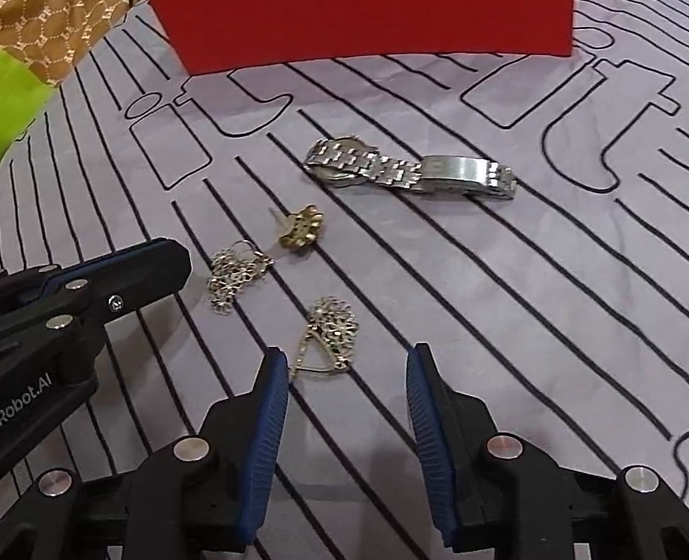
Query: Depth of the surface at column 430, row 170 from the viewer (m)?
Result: 0.163 metres.
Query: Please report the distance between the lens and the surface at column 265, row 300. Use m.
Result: 0.167 metres.
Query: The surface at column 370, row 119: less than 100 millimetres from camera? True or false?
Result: False.
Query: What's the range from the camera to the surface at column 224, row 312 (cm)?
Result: 16.8 centimetres.
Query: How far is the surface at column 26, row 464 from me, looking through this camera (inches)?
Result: 6.0 inches.
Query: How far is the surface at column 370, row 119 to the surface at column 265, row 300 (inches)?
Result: 3.7 inches.
